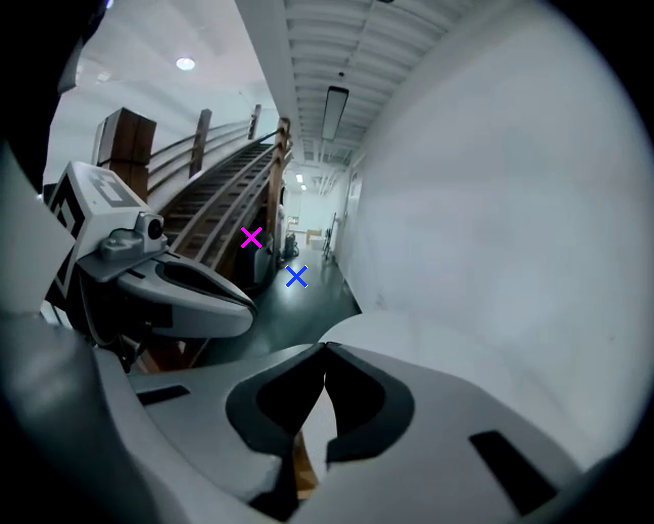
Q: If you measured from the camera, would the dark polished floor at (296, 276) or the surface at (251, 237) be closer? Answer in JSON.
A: {"answer": "surface at (251, 237)"}
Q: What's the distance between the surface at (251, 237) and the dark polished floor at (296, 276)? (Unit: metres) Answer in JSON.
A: {"answer_m": 1.19}
